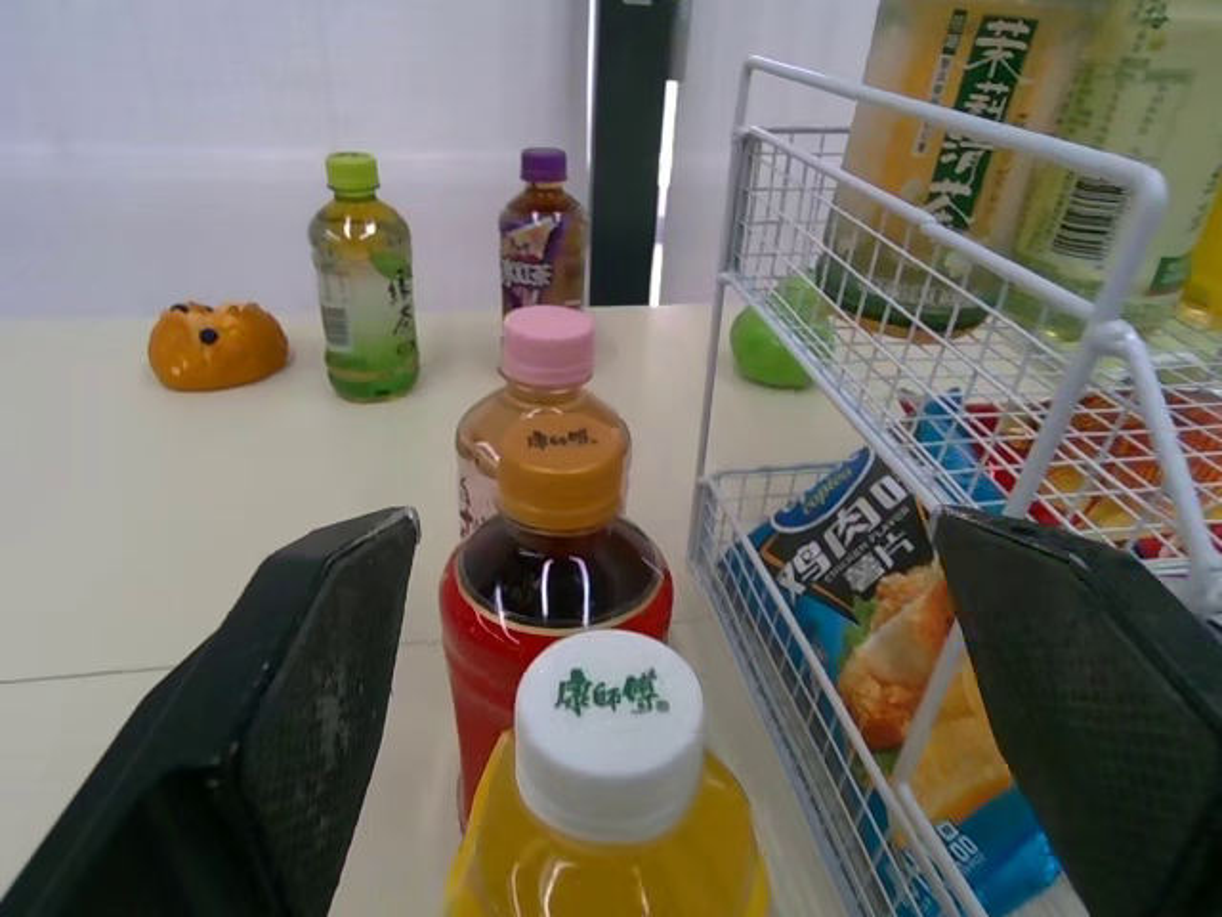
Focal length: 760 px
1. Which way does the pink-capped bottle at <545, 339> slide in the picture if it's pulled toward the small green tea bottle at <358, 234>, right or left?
left
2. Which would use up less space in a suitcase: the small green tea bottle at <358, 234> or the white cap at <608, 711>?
the white cap
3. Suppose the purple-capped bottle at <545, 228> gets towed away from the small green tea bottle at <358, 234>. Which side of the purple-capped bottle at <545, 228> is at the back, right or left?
left
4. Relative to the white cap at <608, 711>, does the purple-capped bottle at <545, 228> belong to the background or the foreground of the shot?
the background
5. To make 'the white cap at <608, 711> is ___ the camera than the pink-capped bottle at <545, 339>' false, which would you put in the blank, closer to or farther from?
farther from
